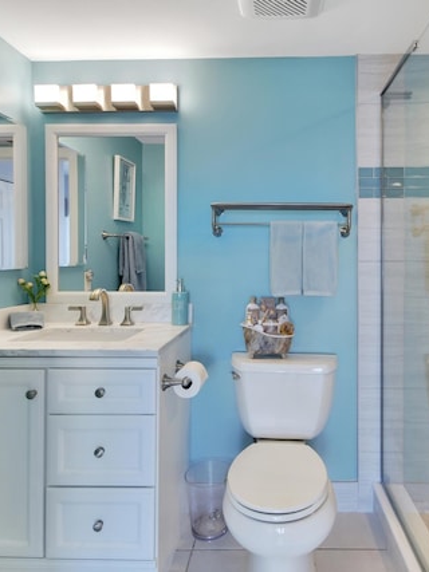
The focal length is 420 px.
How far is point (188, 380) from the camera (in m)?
1.594
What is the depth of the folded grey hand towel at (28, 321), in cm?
187.0
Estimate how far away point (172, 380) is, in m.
1.580
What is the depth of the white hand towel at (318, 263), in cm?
192.4
